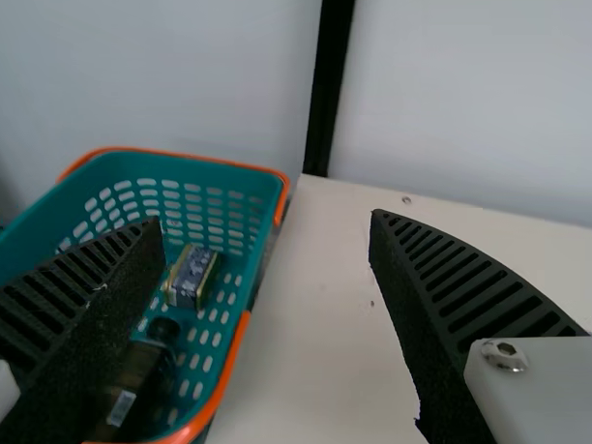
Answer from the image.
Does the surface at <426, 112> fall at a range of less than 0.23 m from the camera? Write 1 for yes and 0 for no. 0
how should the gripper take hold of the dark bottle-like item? gently, around its sides
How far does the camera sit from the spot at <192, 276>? 0.551 m
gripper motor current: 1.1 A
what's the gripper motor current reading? The gripper motor current is 1.1 A.
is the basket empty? No, there are items inside it.
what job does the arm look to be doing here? picking or placing items in a basket
